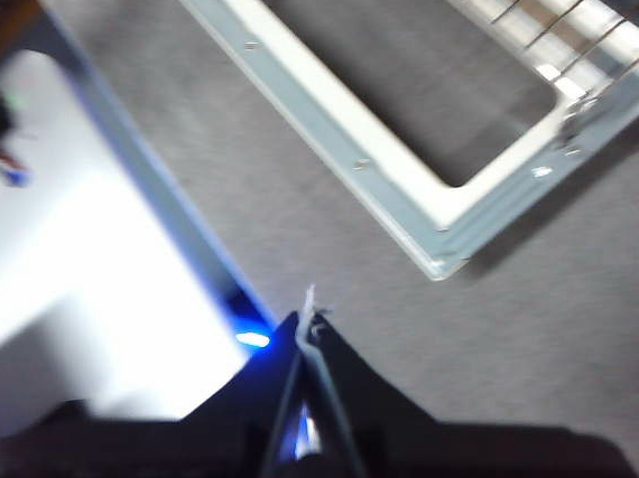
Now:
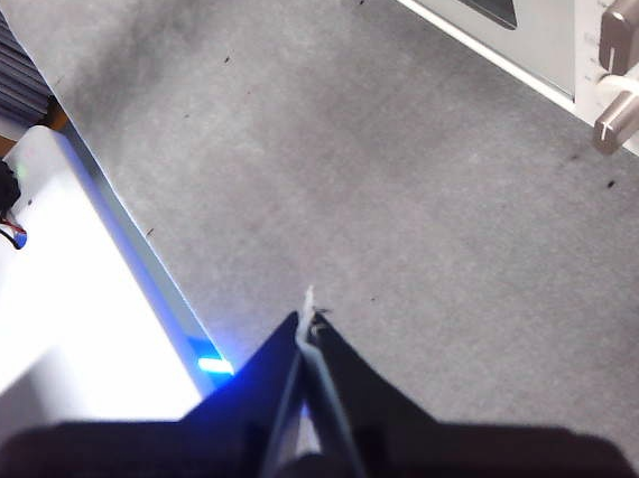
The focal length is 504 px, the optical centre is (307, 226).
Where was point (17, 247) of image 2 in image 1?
[18, 186]
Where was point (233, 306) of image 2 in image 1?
[282, 262]
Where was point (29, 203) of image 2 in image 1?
[33, 138]
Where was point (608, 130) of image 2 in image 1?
out of view
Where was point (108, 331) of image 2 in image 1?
[135, 281]
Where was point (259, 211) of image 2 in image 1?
[312, 167]
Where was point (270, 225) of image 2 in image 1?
[325, 183]
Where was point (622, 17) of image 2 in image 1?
out of view
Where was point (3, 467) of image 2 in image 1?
on the gripper
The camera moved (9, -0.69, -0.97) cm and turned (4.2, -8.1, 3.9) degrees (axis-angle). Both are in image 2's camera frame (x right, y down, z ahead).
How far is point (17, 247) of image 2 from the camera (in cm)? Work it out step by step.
Match in image 1: (18, 186)
Lens distortion: small
With the camera's turn undone = (18, 186) rotated by (-4.2, 8.1, -3.9) degrees = (106, 241)
Parallax in x = 106 - 17 = 89 px
Pixels from centre = 106 - 307 = -201 px
Depth = (focal length * move right - pixels from centre * move ahead) / parallax = (504 * 9 - (-201) * (-0.97)) / 89 = (4536 - 194.97) / 89 = 4341.03 / 89 = 48.8 cm
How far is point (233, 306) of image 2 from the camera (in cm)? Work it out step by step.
Match in image 1: (282, 262)
Lens distortion: small
With the camera's turn undone = (282, 262) rotated by (-4.2, 8.1, -3.9) degrees = (357, 299)
Parallax in x = 357 - 233 = 124 px
Pixels from centre = 357 - 307 = 50 px
Depth = (focal length * move right - pixels from centre * move ahead) / parallax = (504 * 9 - 50 * (-0.97)) / 124 = (4536 - (-48.5)) / 124 = 4584.5 / 124 = 37.0 cm
